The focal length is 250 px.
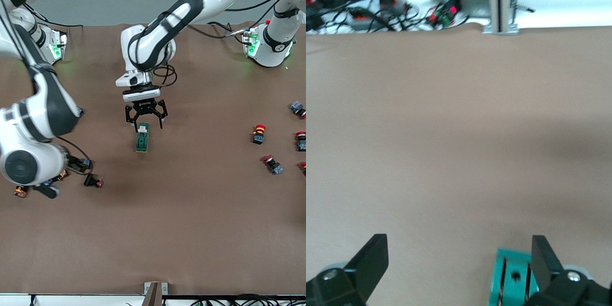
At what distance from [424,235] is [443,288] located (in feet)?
0.21

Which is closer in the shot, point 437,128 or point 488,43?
point 437,128

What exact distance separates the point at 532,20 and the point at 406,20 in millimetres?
330

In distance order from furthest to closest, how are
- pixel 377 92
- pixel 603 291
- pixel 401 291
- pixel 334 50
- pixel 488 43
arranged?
1. pixel 334 50
2. pixel 488 43
3. pixel 377 92
4. pixel 401 291
5. pixel 603 291

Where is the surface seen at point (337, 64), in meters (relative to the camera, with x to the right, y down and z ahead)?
(-0.277, -0.202, 0.582)

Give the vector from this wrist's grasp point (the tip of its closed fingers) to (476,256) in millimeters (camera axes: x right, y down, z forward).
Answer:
(19, 54, 114)

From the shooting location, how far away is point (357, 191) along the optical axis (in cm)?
35.9

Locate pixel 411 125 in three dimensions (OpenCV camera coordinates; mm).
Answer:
(-80, -47, 425)

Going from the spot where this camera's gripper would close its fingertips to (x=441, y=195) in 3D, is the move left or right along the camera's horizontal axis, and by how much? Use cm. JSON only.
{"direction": "left", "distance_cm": 2.4}

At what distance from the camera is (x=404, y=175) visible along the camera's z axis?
363mm

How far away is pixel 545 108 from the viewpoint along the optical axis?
0.40 metres

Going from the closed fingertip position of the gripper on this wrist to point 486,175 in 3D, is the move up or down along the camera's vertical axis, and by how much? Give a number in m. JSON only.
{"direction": "up", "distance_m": 0.033}

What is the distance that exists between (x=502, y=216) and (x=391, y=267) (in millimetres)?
143

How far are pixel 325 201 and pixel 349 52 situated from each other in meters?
0.41

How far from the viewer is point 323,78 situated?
55.5 cm

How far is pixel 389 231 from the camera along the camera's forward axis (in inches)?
12.36

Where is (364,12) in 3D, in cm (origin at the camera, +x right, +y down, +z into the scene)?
(-25.0, -37.2, 67.0)

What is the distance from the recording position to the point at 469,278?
26.6cm

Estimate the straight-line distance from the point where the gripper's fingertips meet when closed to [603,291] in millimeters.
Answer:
90

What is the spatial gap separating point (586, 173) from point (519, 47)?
1.070 ft

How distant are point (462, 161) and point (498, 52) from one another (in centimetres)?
28.6

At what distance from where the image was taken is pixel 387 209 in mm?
333

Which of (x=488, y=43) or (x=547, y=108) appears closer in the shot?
(x=547, y=108)

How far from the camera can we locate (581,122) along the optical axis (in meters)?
0.37

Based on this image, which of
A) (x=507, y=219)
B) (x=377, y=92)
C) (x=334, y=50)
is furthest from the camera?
(x=334, y=50)

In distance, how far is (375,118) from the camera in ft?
1.47
